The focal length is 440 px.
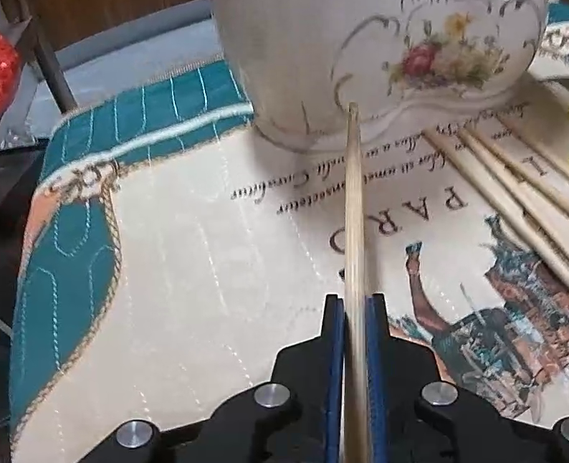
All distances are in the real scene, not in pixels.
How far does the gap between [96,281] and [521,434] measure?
17.1 centimetres

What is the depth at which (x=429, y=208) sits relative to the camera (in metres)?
0.180

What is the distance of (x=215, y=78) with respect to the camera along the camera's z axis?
26.0 centimetres

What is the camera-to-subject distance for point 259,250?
0.591 feet

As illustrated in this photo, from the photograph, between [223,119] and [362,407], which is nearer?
[362,407]

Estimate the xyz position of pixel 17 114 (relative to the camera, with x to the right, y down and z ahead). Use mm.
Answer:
(-912, -367, 1247)

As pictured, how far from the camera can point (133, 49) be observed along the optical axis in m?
1.433

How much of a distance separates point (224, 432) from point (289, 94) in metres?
0.144

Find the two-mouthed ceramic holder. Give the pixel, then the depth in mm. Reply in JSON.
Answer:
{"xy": [357, 6], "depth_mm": 145}

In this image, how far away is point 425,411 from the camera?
7.3 cm

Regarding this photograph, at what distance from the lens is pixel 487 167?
189mm

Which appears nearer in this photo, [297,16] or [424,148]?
[297,16]

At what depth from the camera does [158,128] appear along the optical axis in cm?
23.9

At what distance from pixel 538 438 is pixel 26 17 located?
2.737 ft

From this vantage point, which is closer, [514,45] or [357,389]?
[357,389]

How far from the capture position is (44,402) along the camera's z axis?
0.148m

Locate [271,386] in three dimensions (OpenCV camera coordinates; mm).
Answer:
(-3, 30, 83)
